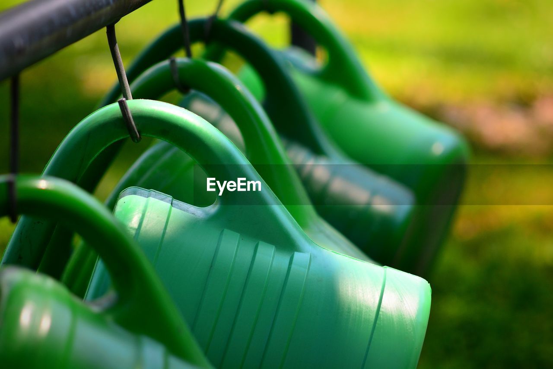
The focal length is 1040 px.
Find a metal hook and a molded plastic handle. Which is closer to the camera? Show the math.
Metal hook: pixel (14, 146), depth ≈ 67.6 cm
Molded plastic handle: pixel (150, 126), depth ≈ 80.3 cm
Comparison: 67.6 < 80.3
Answer: metal hook
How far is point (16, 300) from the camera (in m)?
0.67
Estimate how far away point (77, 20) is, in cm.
72.1
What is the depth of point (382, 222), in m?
1.17
